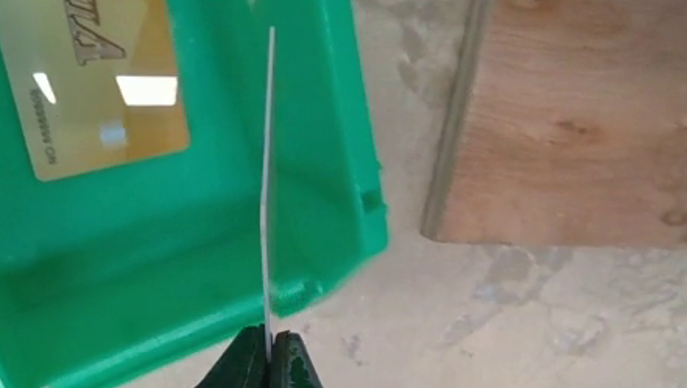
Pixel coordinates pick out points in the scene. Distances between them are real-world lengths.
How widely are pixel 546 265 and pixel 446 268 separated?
0.067m

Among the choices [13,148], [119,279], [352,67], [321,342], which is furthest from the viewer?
[321,342]

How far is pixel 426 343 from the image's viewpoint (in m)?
0.331

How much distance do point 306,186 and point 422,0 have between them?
109 mm

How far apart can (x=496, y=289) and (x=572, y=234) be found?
0.047m

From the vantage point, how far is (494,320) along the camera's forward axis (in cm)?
35.1

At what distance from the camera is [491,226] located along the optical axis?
31.6cm

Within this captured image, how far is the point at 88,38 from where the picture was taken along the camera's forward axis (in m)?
0.211

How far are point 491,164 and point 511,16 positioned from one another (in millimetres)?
63

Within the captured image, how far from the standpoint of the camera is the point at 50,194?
0.723ft

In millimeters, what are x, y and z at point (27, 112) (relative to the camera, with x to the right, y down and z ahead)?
(-100, -26, 208)

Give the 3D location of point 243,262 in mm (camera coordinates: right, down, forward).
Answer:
(-37, 25, 241)

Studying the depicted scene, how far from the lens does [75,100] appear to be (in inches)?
8.40

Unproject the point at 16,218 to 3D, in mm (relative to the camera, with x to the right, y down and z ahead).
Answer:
(-109, 8, 216)

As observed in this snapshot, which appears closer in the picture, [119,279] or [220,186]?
[119,279]

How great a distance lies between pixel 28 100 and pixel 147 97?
3.8cm

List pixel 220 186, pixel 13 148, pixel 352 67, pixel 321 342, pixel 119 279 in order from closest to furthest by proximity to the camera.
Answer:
pixel 352 67 < pixel 13 148 < pixel 119 279 < pixel 220 186 < pixel 321 342

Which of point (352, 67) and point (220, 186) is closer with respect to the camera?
point (352, 67)

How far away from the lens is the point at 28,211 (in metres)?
0.218

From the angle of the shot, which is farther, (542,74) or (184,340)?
(542,74)

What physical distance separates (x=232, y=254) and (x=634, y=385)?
1.014 feet

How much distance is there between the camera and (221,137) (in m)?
0.247

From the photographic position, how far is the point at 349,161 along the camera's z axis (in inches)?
7.48
